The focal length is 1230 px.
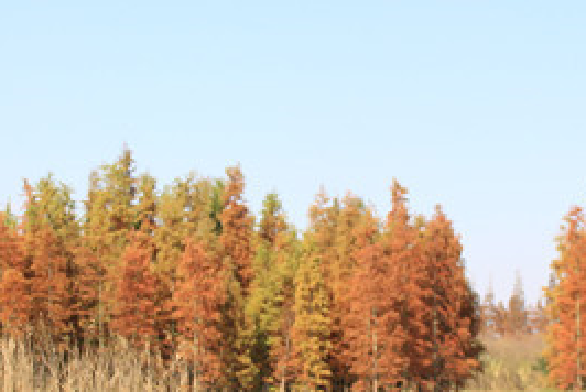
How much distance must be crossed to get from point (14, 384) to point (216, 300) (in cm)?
1831

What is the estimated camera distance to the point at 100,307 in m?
72.5

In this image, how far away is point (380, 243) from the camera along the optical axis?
77.9m

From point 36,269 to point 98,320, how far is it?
5.39 metres

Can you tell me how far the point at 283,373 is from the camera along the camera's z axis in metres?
74.4

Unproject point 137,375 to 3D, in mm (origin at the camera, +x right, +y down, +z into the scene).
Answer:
(-7491, 8661, 58996)

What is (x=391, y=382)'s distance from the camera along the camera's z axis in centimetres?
7419

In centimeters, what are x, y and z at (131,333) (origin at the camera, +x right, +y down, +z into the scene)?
(-925, 787, 6994)

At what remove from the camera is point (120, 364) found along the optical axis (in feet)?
200

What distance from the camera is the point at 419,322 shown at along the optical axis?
76.5 meters

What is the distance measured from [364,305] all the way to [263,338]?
299 inches

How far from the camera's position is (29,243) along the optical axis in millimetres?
74921

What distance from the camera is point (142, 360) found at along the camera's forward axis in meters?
65.6

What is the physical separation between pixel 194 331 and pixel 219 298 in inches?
93.0

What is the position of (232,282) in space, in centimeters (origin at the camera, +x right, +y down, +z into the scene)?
(-371, 533, 7507)

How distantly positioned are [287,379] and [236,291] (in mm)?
7190

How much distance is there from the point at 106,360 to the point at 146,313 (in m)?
7.79

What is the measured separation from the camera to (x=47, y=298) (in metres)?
71.5
